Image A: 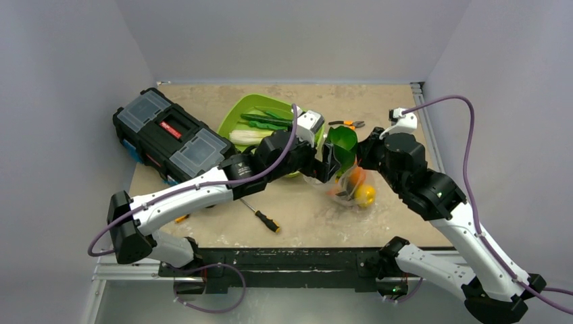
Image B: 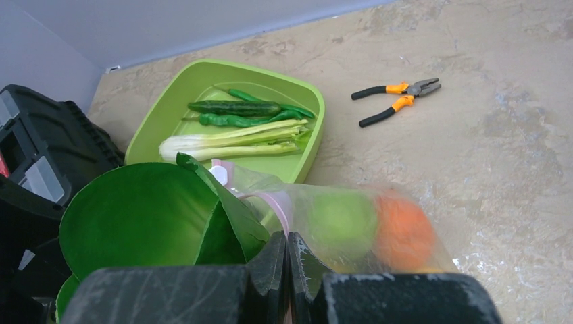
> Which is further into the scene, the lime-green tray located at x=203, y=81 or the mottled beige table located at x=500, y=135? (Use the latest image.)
The lime-green tray.
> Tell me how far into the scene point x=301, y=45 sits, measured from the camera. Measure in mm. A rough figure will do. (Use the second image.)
About 620 millimetres.
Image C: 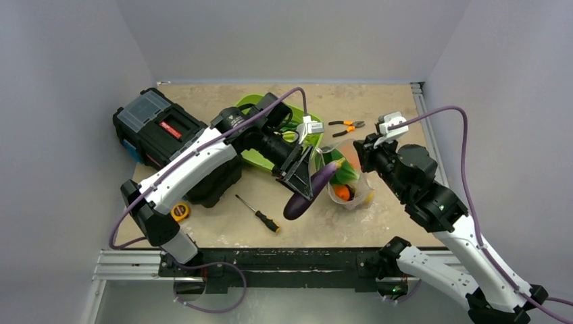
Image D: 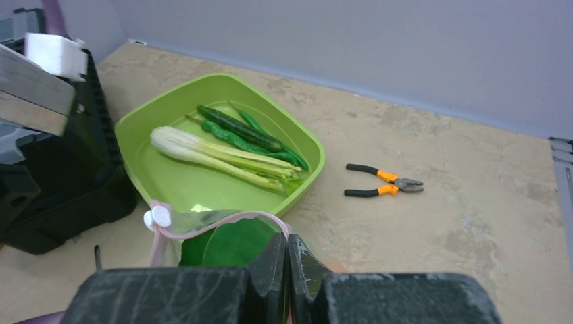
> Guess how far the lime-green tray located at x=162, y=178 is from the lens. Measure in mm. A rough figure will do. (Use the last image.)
About 559 millimetres.
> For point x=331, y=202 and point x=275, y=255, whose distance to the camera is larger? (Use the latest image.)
Point x=331, y=202.
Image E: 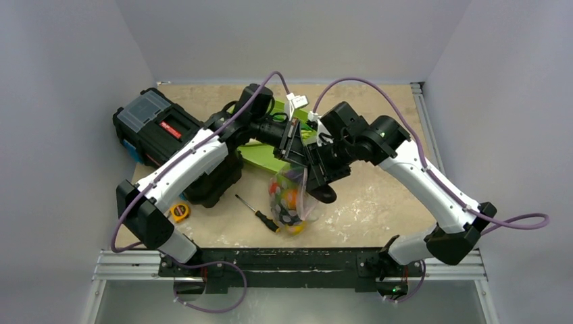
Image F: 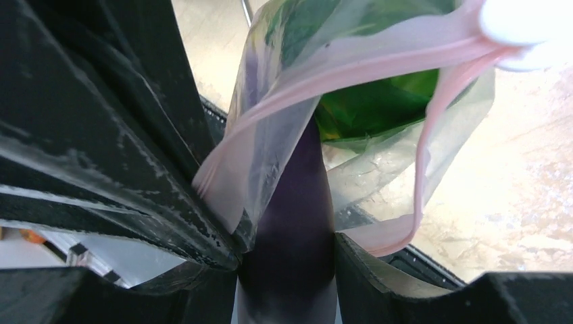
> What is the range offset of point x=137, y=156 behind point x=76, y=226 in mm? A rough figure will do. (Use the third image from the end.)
About 95 millimetres.
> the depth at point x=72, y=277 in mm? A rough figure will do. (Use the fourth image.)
About 458 millimetres.
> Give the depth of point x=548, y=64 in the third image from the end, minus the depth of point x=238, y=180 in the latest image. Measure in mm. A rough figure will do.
447 millimetres.
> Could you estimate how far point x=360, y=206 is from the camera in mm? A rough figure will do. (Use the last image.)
About 412 millimetres.
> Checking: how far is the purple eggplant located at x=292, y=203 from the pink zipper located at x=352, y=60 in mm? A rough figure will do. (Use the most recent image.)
About 64 millimetres.
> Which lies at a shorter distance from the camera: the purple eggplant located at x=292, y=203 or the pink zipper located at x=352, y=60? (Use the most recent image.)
The pink zipper.
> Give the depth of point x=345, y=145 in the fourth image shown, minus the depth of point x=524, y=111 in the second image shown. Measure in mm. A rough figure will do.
185 millimetres.
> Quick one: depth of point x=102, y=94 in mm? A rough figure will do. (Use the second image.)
About 818 millimetres.
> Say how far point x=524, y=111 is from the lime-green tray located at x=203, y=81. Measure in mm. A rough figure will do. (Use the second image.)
About 572 millimetres.
